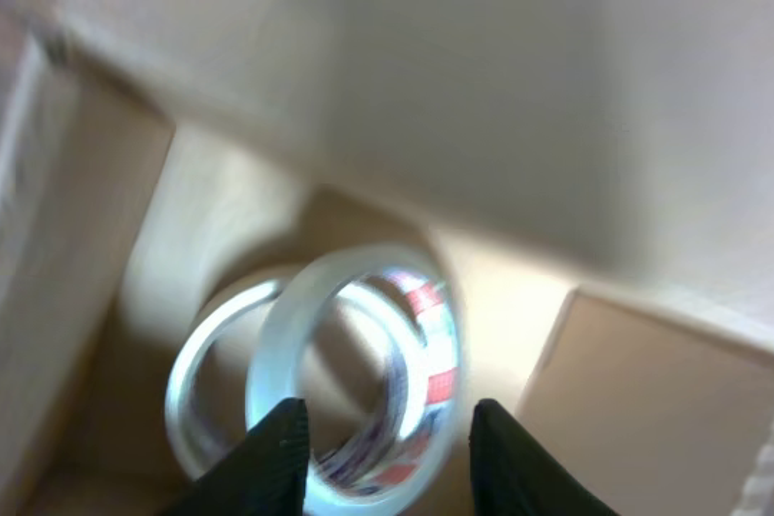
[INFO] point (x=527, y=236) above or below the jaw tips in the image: above
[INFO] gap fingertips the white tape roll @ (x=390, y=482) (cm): 8.0
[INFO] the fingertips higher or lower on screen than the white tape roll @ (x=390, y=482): higher
